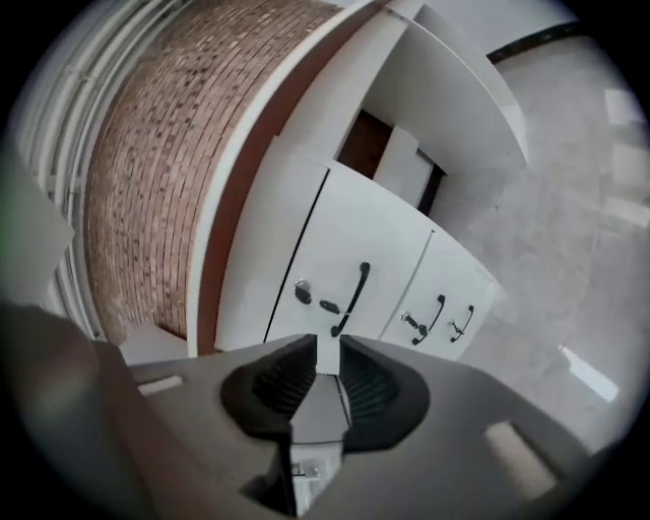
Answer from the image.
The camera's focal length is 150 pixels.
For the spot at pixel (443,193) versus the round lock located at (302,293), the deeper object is the spot at pixel (443,193).
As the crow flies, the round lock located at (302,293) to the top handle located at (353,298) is 3 inches.
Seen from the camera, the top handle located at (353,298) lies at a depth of 8 inches.
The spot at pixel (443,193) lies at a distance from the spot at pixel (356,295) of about 36 inches.
